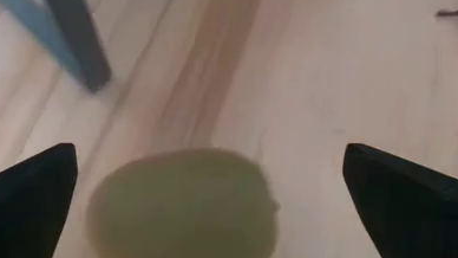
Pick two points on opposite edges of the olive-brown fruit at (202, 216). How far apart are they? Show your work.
True size ≈ 8.5 cm
Opposite edges: (89, 230), (276, 207)
Apparent size = sqrt((276 - 89)^2 + (230 - 207)^2) = 188 px
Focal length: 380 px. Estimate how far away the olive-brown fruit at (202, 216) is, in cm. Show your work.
Distance = focal length * true size / apparent size = 380 * 8.5 / 188 = 17.2 cm
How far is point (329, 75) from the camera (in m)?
0.199
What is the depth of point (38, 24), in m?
0.222
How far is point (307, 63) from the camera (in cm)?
20.3
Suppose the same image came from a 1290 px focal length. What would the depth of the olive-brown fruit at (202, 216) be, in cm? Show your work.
Distance = focal length * true size / apparent size = 1290 * 8.5 / 188 = 58.3 cm
